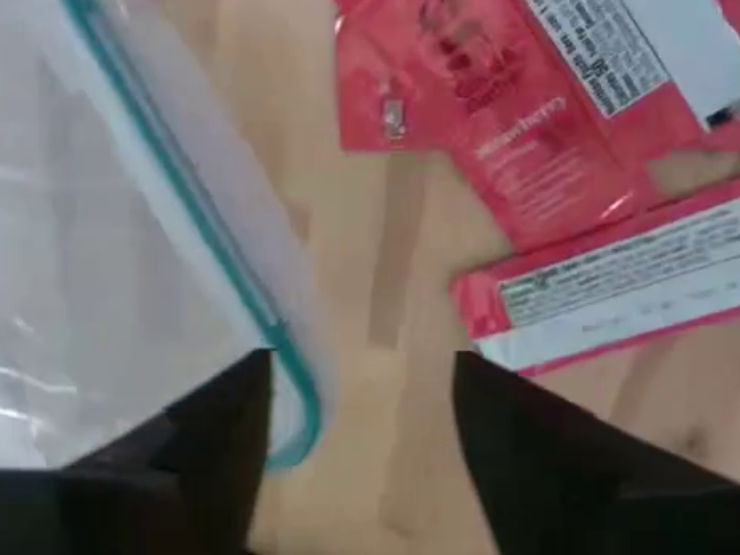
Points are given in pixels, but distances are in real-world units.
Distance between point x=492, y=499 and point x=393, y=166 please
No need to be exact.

5 inches

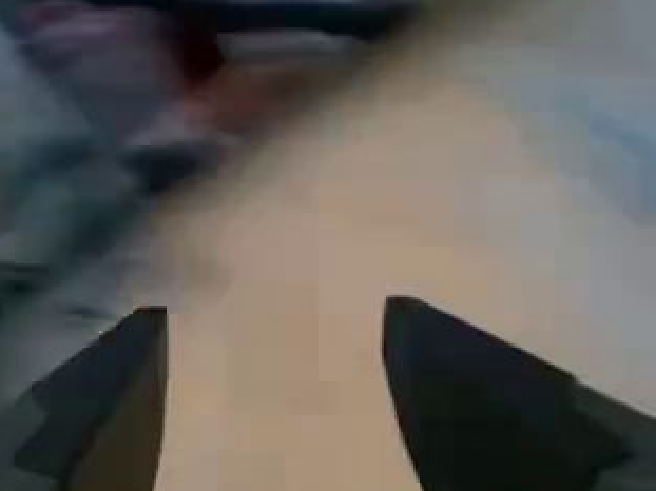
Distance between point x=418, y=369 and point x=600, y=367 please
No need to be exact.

8 inches

